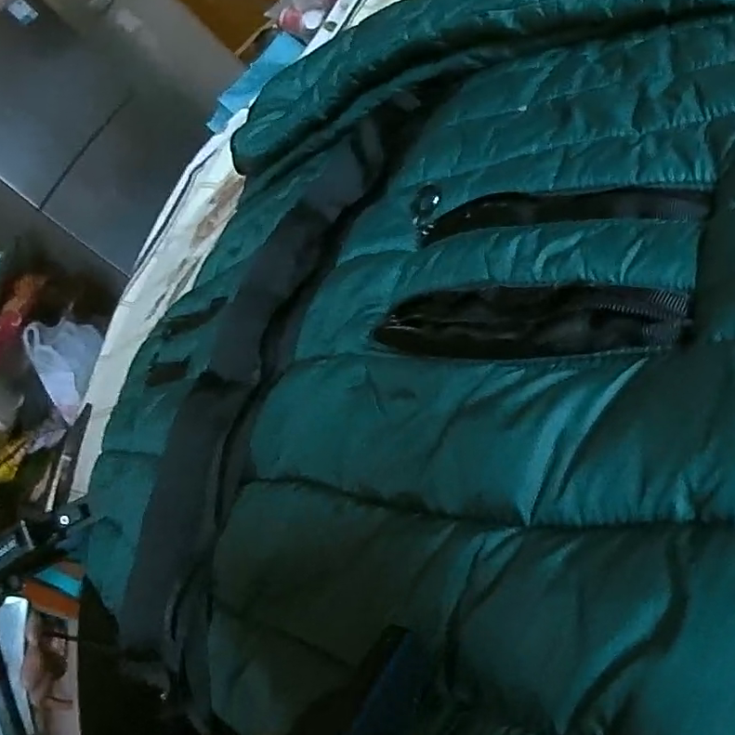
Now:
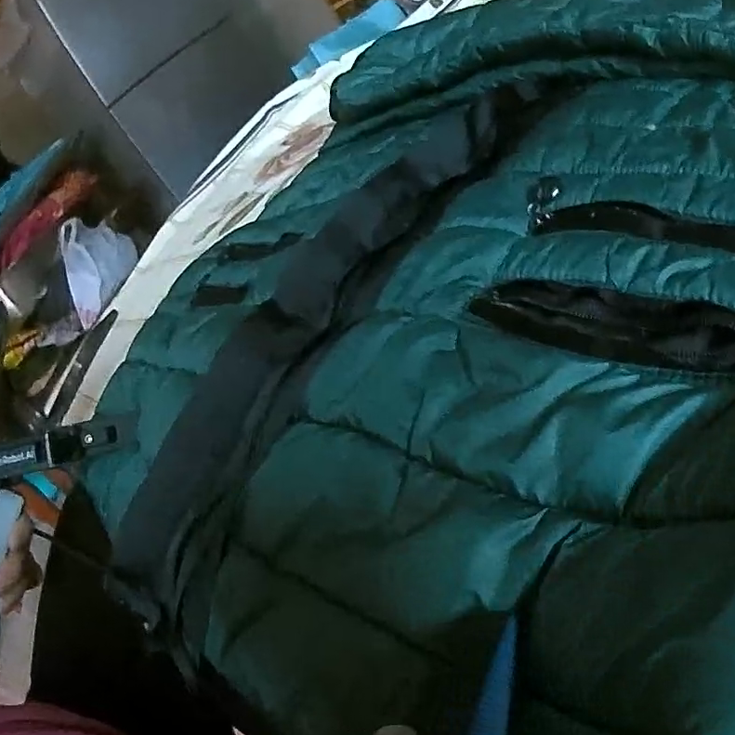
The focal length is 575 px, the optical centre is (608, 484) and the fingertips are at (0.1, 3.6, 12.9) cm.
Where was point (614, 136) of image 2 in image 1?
[485, 127]
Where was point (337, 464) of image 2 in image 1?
[286, 515]
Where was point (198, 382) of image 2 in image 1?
[160, 461]
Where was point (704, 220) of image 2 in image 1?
[574, 192]
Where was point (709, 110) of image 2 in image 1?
[576, 76]
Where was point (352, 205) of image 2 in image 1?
[264, 258]
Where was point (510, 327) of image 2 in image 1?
[409, 348]
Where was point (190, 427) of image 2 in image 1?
[160, 505]
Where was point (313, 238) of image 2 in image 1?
[233, 300]
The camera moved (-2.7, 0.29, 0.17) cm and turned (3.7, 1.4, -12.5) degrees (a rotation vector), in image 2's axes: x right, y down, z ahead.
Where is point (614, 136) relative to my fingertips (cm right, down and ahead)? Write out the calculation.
In image 1: (485, 127)
Lens distortion: too large to triangulate
Depth by eye ≈ 22.0 cm
Right of the camera ≈ 0.3 cm
Down from the camera ≈ -15.4 cm
Offset = (right, down, depth) - fingertips = (0.3, -15.4, 22.0) - (0.1, 3.6, 12.9) = (0.2, -19.0, 9.1) cm
Between the fingers? no
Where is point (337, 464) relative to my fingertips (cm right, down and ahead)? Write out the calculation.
In image 1: (286, 515)
Lens distortion: too large to triangulate
Depth by eye ≈ 15.5 cm
Right of the camera ≈ -7.9 cm
Down from the camera ≈ -0.6 cm
Offset = (right, down, depth) - fingertips = (-7.9, -0.6, 15.5) - (0.1, 3.6, 12.9) = (-8.0, -4.2, 2.6) cm
Between the fingers? no
